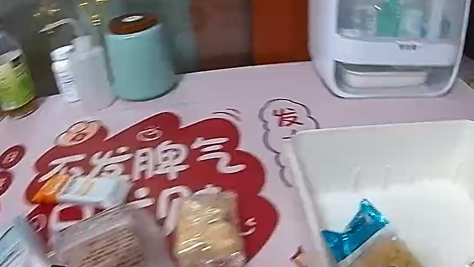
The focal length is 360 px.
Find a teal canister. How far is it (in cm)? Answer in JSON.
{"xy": [138, 50], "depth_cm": 55.6}
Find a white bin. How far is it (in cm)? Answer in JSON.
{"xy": [445, 183], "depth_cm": 39.6}
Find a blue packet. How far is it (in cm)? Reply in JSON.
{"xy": [370, 220], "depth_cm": 34.3}
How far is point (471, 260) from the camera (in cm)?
31.0
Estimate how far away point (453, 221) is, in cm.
35.2
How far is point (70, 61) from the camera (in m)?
0.559
